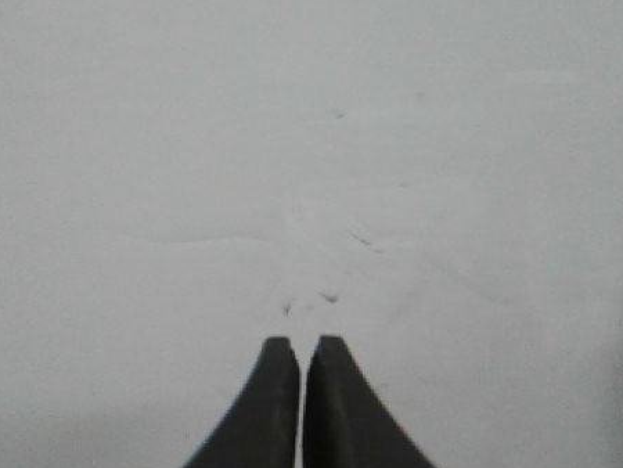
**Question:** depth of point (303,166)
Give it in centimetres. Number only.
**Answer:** 25.4

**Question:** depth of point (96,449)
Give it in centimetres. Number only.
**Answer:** 27.7

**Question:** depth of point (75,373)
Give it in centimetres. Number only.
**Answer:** 26.6

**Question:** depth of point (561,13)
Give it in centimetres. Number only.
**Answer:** 24.9

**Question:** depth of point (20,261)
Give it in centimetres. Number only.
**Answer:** 25.1

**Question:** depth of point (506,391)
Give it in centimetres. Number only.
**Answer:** 29.6

